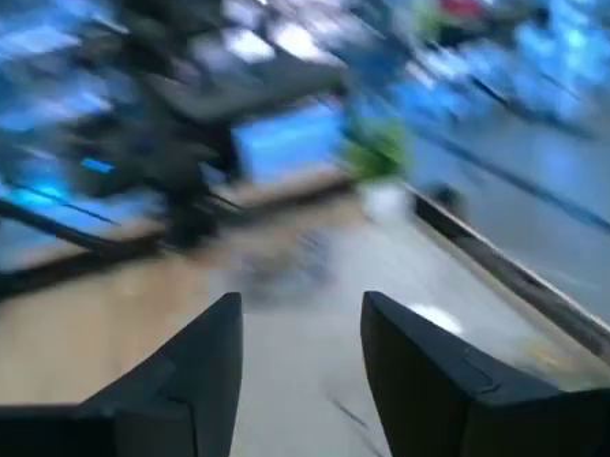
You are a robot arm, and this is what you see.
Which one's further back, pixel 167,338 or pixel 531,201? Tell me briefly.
Pixel 531,201 is further.
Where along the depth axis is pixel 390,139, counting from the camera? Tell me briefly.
Estimated at 0.71 metres.
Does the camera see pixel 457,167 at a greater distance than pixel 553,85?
no
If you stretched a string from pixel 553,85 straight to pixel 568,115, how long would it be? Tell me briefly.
Estimated: 0.43 metres.
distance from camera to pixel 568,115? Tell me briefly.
The camera is 3.15 metres from pixel 568,115.
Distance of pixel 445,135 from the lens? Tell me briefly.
Looks like 3.16 metres.
